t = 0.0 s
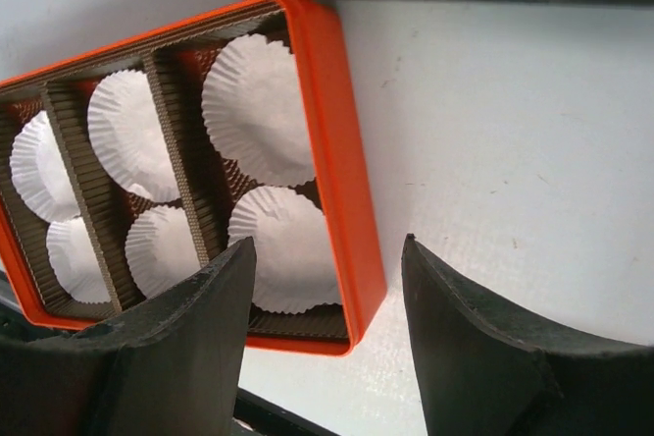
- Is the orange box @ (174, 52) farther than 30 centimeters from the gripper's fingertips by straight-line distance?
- no
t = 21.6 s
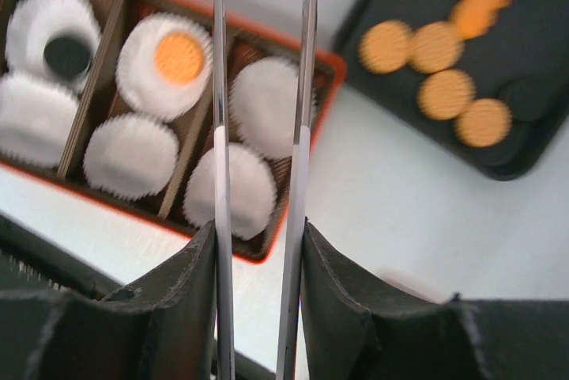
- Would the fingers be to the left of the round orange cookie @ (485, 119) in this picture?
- yes
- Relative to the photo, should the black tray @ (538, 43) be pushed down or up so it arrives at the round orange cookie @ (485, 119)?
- down
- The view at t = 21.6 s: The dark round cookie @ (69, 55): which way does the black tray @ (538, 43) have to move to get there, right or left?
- left
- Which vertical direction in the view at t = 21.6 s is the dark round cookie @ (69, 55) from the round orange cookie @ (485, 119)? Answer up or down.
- up
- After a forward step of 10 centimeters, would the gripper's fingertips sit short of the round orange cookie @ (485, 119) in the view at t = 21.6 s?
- yes
